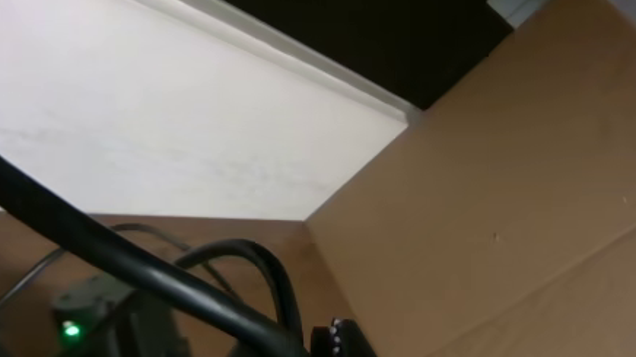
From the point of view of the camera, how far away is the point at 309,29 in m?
0.860

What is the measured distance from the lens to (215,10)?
0.560 metres

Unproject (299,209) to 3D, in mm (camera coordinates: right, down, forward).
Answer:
(-44, 72, 1120)

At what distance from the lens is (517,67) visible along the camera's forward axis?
0.941m

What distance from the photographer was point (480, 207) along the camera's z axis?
94.3 centimetres

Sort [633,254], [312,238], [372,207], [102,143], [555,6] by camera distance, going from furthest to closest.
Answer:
[312,238], [372,207], [555,6], [633,254], [102,143]

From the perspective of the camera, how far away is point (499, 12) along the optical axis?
3.456 ft

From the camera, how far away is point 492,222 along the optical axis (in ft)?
3.043

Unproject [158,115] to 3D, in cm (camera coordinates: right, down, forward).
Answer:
(-21.2, -8.3, 62.1)

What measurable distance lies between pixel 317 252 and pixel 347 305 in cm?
14.2

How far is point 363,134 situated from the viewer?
3.205 feet

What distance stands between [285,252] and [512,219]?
46.8cm

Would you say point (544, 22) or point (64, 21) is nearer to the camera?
point (64, 21)

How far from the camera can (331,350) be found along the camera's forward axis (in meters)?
0.082

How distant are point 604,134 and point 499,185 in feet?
0.646

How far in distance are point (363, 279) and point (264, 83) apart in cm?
56.7

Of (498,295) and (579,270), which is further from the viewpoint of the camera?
(498,295)

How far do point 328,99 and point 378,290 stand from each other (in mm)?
473

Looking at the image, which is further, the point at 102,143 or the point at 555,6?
the point at 555,6

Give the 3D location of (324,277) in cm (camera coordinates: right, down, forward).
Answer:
(1.4, 22.9, 109.6)

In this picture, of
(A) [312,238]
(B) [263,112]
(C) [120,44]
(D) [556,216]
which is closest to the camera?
(C) [120,44]

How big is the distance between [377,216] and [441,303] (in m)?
0.230

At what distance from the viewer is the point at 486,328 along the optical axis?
3.006 feet
